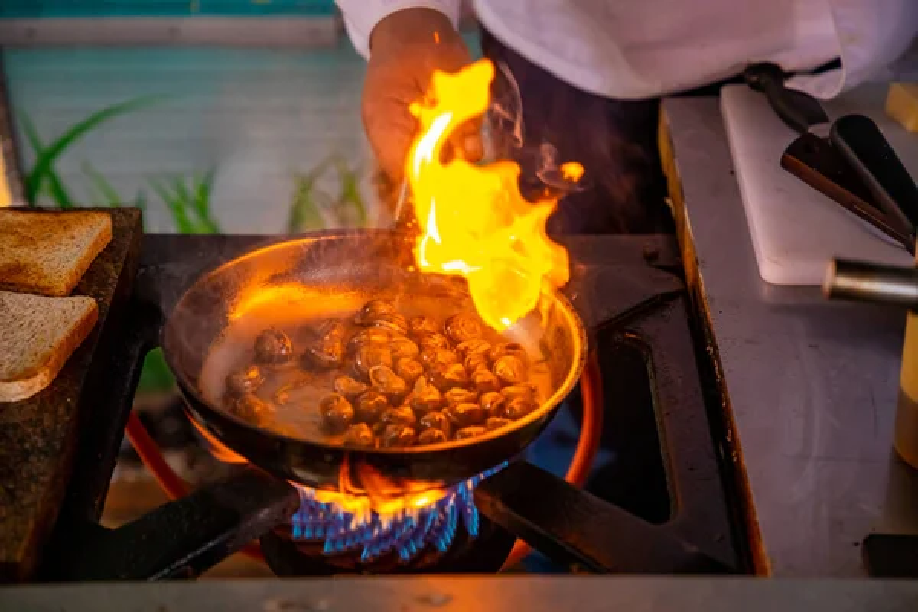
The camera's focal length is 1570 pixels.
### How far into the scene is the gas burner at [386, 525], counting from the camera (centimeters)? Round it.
98 cm

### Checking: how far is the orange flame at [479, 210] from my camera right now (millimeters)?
1194 mm

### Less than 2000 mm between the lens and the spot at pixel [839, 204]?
yes

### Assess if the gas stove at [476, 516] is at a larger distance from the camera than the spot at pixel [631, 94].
no

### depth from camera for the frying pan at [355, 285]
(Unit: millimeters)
1152 mm

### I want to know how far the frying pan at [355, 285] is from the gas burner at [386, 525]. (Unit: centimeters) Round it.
23 cm

